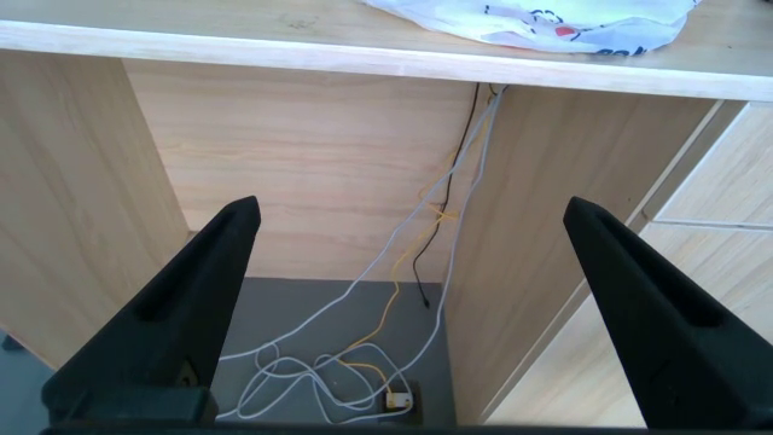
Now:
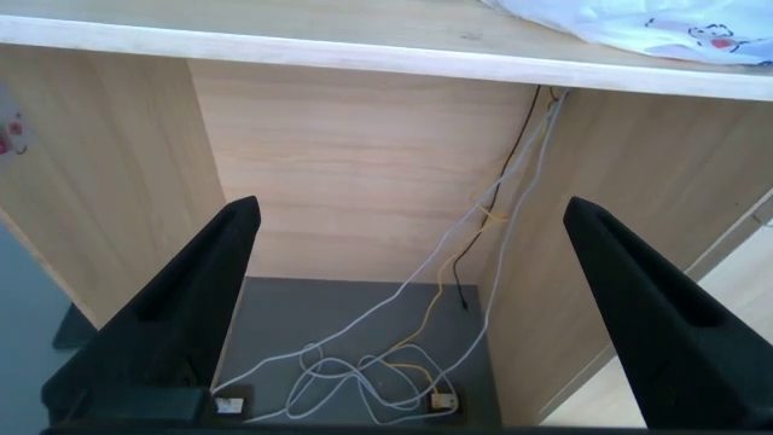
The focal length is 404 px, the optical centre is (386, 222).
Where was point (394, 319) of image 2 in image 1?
[353, 318]
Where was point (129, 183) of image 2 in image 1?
[39, 178]
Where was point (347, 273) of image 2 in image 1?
[307, 272]
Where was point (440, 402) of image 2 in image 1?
[394, 402]
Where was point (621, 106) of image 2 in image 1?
[545, 101]
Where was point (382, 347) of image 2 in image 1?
[339, 346]
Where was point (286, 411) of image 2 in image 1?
[238, 411]
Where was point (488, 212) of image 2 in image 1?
[439, 209]
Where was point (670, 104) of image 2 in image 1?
[581, 98]
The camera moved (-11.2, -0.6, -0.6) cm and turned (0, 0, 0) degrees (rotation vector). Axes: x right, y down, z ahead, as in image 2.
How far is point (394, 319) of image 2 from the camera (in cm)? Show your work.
In image 1: (353, 318)
Lens distortion: small
Without the rotation = (353, 318) rotated by (0, 0, 0) degrees = (353, 318)
Disparity in x = 353 - 394 = -41 px
Pixels from centre = 353 - 386 = -33 px
Depth = (focal length * move right - pixels from centre * move ahead) / disparity = (404 * (-11.2) - (-33) * (-0.6)) / (-41) = (-4524.8 - 19.8) / (-41) = -4544.6 / (-41) = 110.8 cm
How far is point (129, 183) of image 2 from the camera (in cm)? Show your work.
In image 1: (39, 178)
Lens distortion: small
Without the rotation = (39, 178) rotated by (0, 0, 0) degrees = (39, 178)
Disparity in x = 39 - 129 = -90 px
Pixels from centre = 39 - 386 = -347 px
Depth = (focal length * move right - pixels from centre * move ahead) / disparity = (404 * (-11.2) - (-347) * (-0.6)) / (-90) = (-4524.8 - 208.2) / (-90) = -4733 / (-90) = 52.6 cm
